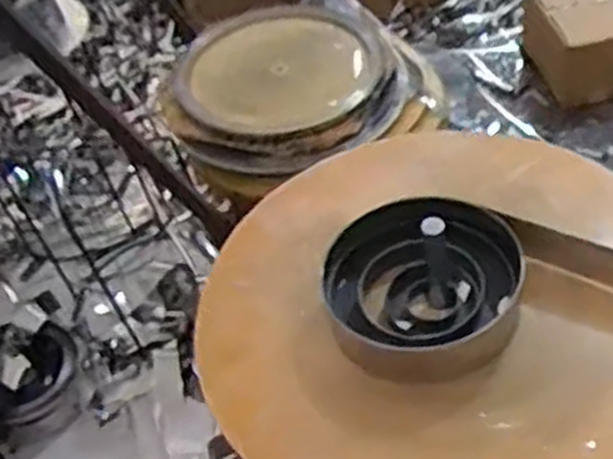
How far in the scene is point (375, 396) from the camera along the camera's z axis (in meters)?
0.606

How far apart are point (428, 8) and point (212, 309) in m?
1.802

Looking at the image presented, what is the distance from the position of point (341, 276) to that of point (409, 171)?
0.430ft

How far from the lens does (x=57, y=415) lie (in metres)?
1.615

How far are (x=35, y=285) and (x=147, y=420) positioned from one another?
18.42 inches

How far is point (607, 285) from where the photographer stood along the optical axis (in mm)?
631

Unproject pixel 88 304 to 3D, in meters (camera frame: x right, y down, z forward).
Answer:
(-0.443, 0.161, 1.816)

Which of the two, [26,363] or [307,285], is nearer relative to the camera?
[307,285]

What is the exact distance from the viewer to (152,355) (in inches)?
65.07

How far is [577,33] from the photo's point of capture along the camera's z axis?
1.635 meters

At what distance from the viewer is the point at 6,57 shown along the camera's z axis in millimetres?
1740

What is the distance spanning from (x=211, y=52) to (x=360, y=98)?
10.73 inches

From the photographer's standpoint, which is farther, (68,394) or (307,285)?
(68,394)

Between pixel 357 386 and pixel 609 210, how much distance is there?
298 mm

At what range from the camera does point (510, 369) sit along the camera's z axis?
1.965 feet

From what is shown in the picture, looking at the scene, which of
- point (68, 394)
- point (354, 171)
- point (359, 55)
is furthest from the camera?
point (68, 394)

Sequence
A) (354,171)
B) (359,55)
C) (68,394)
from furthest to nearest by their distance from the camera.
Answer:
(68,394), (359,55), (354,171)

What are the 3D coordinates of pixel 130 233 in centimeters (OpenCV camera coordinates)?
(-37.8, 1.6, 194.2)

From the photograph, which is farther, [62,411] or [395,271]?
[62,411]

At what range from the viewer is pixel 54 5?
1.722m

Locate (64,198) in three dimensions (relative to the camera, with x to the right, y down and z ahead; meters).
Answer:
(-0.536, -0.061, 2.024)

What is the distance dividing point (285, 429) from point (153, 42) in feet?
6.392

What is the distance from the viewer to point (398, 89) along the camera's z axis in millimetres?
1393
